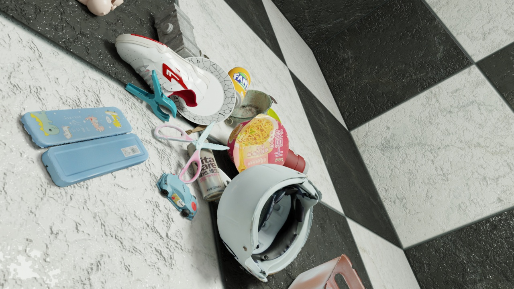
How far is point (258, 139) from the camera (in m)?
0.971
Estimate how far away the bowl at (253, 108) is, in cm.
115.3
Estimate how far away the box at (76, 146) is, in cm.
62.0
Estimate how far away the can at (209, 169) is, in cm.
83.6
